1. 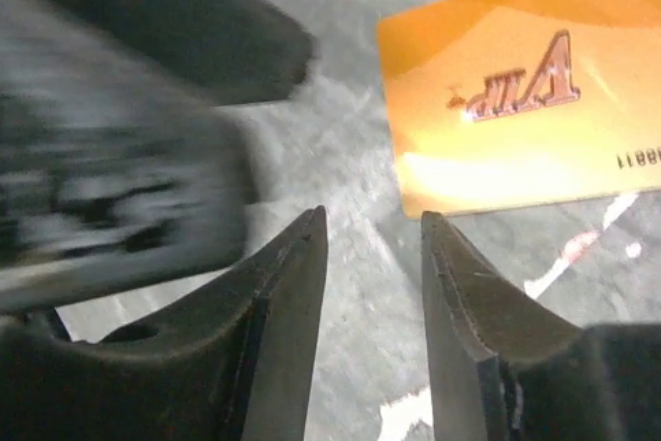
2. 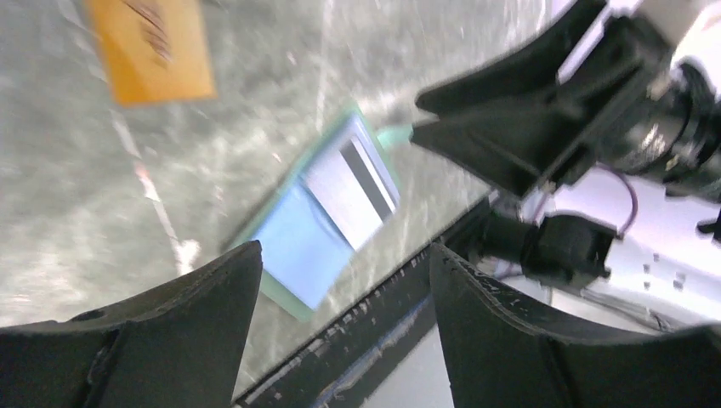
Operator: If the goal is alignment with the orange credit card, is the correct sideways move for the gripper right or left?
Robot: left
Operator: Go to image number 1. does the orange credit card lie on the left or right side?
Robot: right
